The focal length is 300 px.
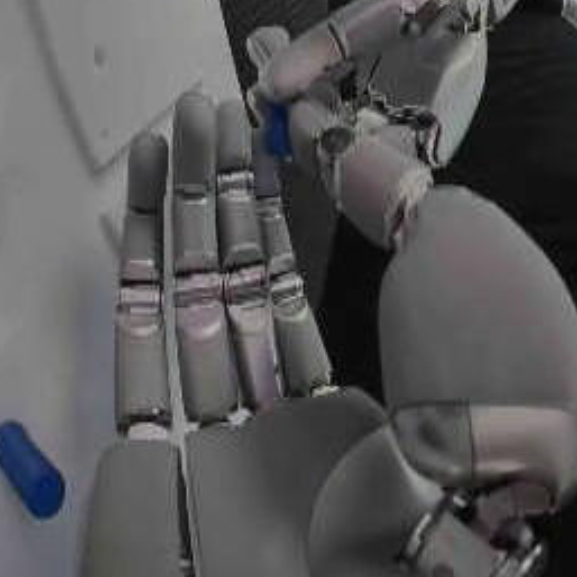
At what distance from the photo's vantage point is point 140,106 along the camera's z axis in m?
0.15

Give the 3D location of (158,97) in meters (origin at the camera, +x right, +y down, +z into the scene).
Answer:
(-0.086, -0.091, 0.165)

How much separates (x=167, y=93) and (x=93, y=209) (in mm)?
80

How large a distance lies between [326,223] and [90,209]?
0.46 m

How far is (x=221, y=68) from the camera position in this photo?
0.22 m

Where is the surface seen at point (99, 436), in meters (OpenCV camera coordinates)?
(-0.104, 0.068, 0.145)

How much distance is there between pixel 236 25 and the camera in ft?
0.77

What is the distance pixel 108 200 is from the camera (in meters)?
0.15

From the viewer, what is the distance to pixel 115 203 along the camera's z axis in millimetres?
150

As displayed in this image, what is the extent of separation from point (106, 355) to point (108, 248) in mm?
46

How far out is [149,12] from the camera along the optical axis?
0.467ft

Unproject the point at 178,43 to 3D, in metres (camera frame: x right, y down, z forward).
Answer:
(-0.082, -0.130, 0.171)

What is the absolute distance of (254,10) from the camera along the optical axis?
255 mm

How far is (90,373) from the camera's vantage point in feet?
0.47

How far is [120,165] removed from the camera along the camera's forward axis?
0.15 m
